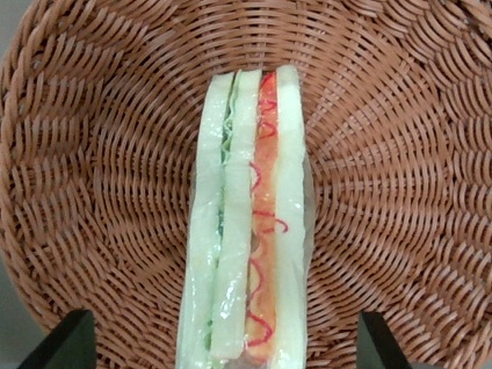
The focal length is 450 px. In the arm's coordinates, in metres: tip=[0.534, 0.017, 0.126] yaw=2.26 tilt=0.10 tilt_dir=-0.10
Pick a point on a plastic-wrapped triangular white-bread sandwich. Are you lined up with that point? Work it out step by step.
Plastic-wrapped triangular white-bread sandwich: pixel (243, 239)
Spot straight below the gripper: (233, 303)
Error right in the image ≈ 0.002 m
Error up in the image ≈ 0.019 m
Image right, in the arm's axes = (cos(yaw), sin(yaw)) = (cos(2.26), sin(2.26)) = (-0.636, 0.772)
Image up, in the arm's axes = (-sin(yaw), cos(yaw)) = (-0.772, -0.636)
Move = error right × image right + error up × image up = 0.002 × (-0.636, 0.772) + 0.019 × (-0.772, -0.636) = (-0.016, -0.011) m
New position = tip + move = (0.534, 0.017) + (-0.016, -0.011) = (0.518, 0.006) m
Length of the move = √((-0.016)² + (-0.011)²) = 0.019 m
Lined up (within 0.02 m)? 0.019 < 0.02, so yes
